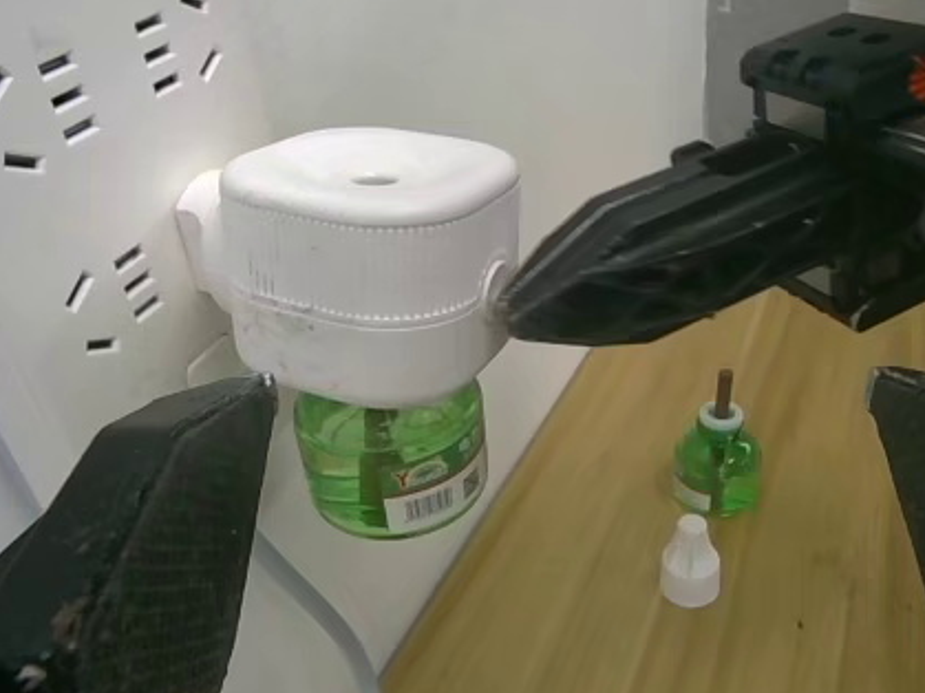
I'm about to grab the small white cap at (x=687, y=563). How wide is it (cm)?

Around 2.4 cm across.

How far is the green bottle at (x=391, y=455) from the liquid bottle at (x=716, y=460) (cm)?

Roughly 26.2 cm in a straight line.

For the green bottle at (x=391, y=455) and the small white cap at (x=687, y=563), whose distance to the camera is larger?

The small white cap sits farther back.

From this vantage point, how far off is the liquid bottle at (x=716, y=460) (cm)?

Estimated at 41.3 cm.

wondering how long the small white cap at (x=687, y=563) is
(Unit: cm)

Looks like 4.2 cm.

